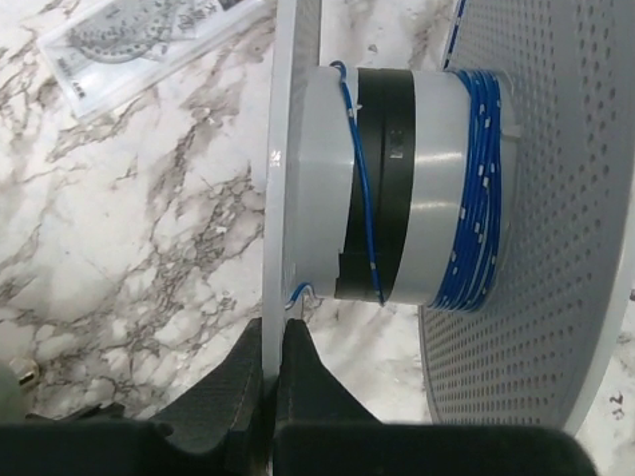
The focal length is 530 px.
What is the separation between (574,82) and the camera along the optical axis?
122 millimetres

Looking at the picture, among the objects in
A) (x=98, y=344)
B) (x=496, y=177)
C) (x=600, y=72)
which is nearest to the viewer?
(x=600, y=72)

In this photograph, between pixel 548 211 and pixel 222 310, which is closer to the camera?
pixel 548 211

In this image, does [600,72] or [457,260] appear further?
[457,260]

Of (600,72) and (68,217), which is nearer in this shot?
(600,72)

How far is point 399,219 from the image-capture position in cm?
15.2

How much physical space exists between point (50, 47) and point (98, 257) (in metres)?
0.175

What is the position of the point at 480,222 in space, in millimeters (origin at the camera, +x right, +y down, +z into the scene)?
(46, -4, 151)

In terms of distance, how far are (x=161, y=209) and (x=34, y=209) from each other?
0.105 m

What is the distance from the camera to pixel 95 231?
414 mm

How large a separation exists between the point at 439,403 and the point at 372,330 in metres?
0.200

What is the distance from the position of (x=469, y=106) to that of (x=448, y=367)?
9.6 centimetres

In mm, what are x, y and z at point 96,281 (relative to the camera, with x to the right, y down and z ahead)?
(-176, 35, 411)

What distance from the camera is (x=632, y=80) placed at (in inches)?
3.96

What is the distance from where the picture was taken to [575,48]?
122 millimetres

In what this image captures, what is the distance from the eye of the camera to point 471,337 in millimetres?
175

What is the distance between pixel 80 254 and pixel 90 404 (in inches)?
4.71

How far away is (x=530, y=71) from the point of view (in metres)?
0.146

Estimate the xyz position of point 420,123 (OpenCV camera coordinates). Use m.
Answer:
(0.029, -0.032, 0.152)

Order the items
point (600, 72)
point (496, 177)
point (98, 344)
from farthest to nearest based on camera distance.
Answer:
point (98, 344), point (496, 177), point (600, 72)

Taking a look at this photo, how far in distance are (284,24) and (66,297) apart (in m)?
0.373

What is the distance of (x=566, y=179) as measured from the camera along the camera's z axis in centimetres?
12.4

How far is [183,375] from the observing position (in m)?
0.404
